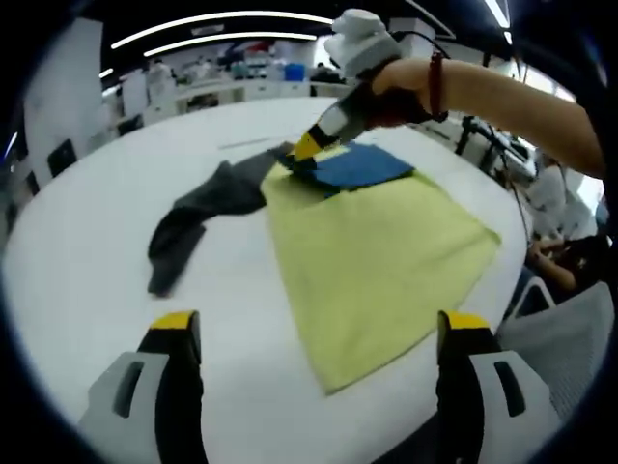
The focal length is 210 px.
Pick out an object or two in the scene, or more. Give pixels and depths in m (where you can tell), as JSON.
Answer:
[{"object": "white chair", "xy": [560, 329]}, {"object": "seated person", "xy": [546, 193]}, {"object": "dark grey sleeve", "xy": [198, 217], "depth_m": 0.238}, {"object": "white table", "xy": [87, 222]}]

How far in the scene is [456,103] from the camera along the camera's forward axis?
0.448 ft

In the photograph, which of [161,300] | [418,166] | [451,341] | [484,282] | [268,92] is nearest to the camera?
[451,341]

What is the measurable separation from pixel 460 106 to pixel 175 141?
658 mm

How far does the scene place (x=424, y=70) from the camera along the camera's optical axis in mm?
130

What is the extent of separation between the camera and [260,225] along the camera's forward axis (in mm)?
249

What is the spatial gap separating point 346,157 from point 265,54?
5992 mm

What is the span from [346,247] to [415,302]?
100mm

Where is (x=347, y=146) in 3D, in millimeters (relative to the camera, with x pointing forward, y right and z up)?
(455, 72, 189)

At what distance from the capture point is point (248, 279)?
19.3 centimetres

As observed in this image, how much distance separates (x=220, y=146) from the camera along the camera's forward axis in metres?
0.424

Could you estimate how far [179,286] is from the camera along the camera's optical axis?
0.174 meters

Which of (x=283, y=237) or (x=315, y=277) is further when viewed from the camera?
(x=283, y=237)

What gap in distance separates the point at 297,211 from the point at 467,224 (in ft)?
0.958

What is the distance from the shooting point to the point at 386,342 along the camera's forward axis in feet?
0.510

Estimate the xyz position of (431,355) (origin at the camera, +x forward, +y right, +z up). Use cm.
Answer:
(14.3, 10.8, -12.1)

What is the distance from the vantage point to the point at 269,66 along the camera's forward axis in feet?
7.294

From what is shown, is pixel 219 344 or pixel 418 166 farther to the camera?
pixel 418 166
